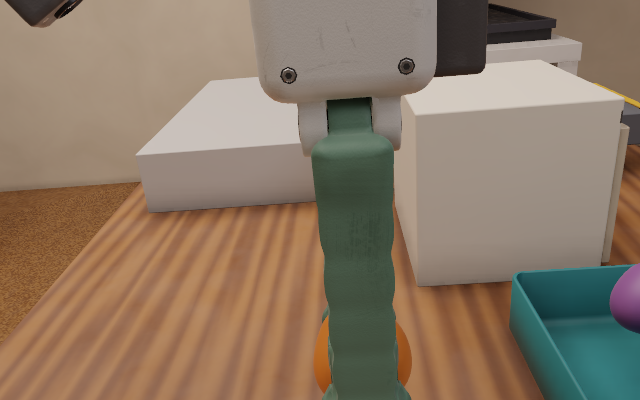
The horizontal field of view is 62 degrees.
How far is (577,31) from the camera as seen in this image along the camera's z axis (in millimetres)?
2704

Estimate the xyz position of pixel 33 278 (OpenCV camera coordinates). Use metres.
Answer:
(-1.148, 0.314, 2.144)

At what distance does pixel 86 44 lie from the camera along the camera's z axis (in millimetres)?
2769

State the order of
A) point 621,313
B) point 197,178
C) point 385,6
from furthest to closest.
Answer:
point 197,178 > point 621,313 > point 385,6

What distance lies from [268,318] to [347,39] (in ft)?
1.169

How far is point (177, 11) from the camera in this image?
2.696 meters

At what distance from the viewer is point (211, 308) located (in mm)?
477

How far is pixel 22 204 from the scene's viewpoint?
9.511 ft

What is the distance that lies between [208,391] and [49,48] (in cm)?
289.1

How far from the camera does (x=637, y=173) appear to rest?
671mm

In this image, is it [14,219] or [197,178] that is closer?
[197,178]

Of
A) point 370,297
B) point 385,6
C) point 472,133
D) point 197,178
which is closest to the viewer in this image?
point 385,6

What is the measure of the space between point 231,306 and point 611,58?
2.891 metres

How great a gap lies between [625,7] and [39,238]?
3042 mm

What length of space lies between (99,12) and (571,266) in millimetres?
2791

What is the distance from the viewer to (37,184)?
3.092 meters

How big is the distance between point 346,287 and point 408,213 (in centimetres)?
34.7

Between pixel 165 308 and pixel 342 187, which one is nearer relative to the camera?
pixel 342 187

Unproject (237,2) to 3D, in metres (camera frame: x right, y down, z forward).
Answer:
(-0.412, -0.987, 2.674)

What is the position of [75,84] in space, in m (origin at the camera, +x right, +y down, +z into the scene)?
(-1.304, -0.616, 2.854)

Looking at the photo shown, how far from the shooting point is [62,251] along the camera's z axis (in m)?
2.342

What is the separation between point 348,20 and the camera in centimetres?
13.1

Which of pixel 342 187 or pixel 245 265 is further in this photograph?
pixel 245 265
